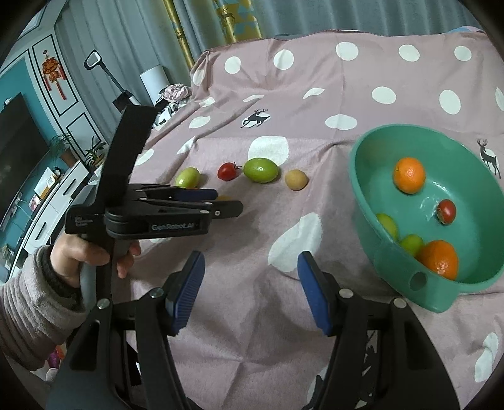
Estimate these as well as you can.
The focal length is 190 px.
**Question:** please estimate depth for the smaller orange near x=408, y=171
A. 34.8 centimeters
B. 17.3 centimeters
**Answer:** B.

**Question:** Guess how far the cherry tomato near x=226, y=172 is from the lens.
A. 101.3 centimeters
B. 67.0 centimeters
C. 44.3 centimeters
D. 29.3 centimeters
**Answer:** D.

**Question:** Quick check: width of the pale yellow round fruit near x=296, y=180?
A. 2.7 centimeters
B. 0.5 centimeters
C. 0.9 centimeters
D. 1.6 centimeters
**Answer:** A.

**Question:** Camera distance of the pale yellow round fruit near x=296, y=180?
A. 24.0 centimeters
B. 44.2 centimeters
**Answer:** A.

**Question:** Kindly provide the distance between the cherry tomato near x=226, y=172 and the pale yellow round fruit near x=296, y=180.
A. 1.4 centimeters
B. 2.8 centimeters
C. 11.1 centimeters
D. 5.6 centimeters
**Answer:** C.

